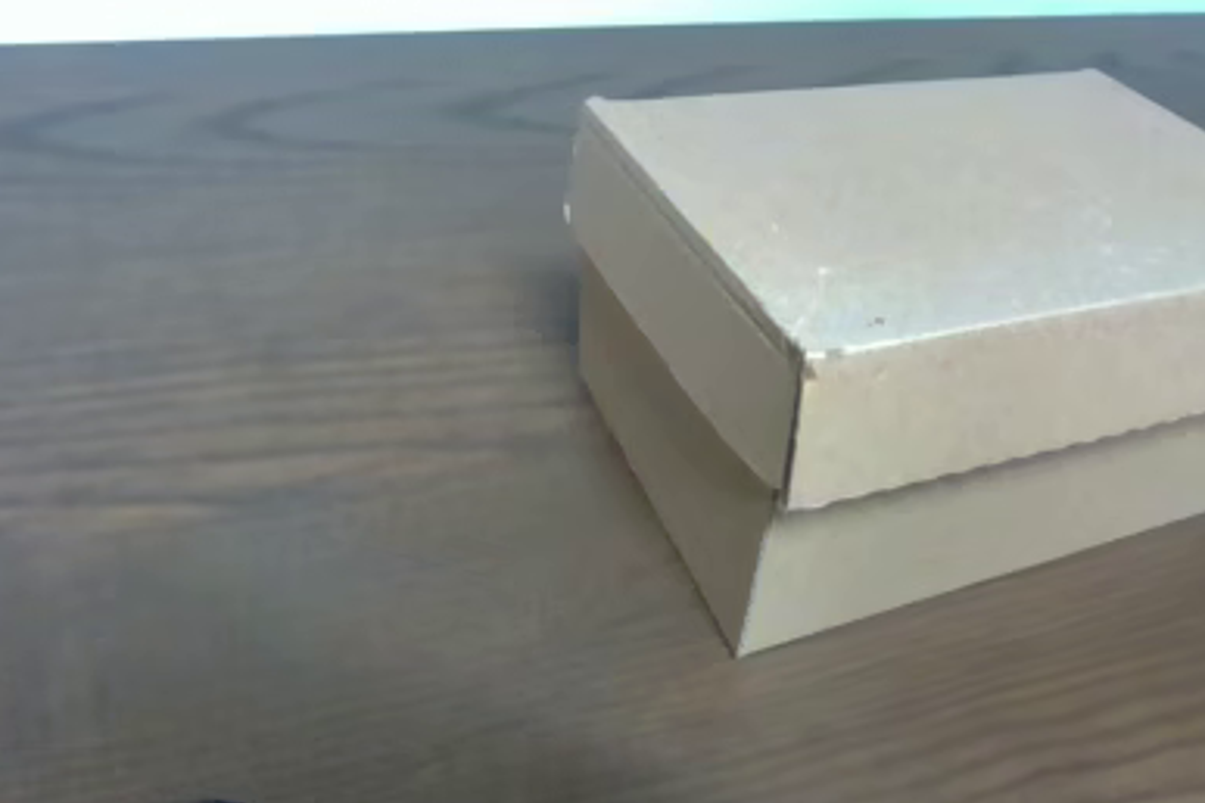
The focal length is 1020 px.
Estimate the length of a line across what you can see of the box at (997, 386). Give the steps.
True size ≈ 15.8 cm
Edges: (979, 81), (1008, 572)
Apparent size = sqrt((1008 - 979)^2 + (572 - 81)^2) = 492 px
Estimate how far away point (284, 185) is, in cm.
42.7
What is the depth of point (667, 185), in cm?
25.1
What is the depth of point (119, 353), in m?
0.338
